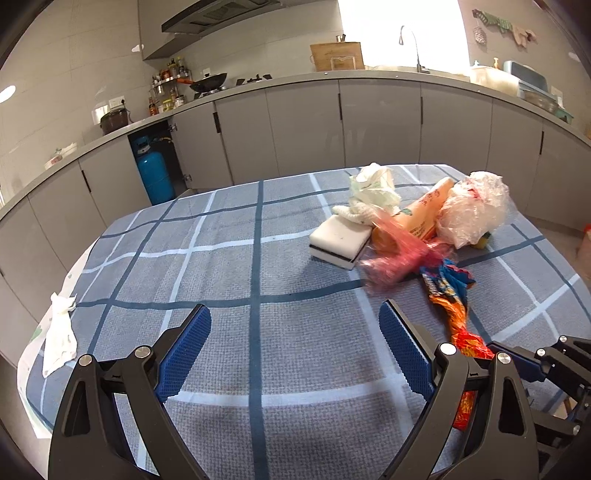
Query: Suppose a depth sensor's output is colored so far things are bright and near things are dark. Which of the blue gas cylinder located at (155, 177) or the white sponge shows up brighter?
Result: the blue gas cylinder
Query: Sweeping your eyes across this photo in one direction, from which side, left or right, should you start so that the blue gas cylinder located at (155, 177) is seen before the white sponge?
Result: left
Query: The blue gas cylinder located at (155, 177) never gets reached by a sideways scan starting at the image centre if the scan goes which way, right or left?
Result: right
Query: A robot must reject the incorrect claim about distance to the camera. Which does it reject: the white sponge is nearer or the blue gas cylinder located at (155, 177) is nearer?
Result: the blue gas cylinder is nearer
